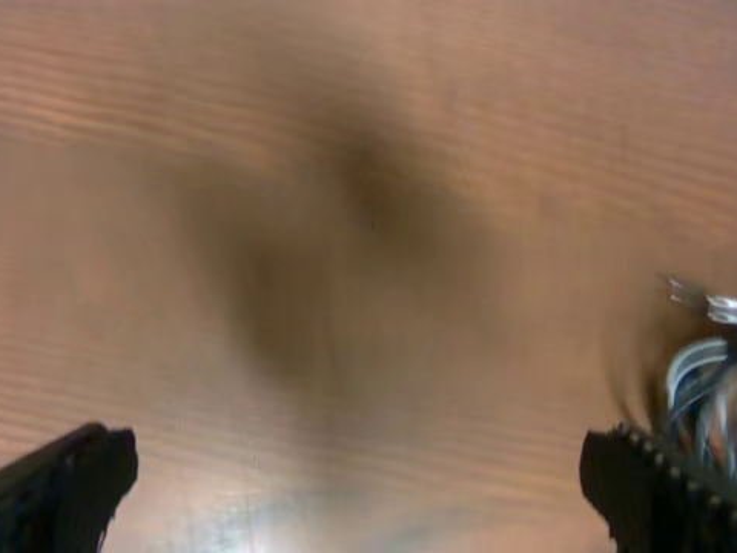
- direct distance the surface at (493, 529)–the surface at (212, 430): 7 in
- direct distance the surface at (478, 211)–the surface at (106, 358): 9 in
- direct distance the surface at (175, 221)–the surface at (473, 386): 8 in
- viewer distance to the surface at (106, 358): 11 in
- depth at the surface at (493, 529): 11 in
- depth reading for the surface at (175, 221): 12 in
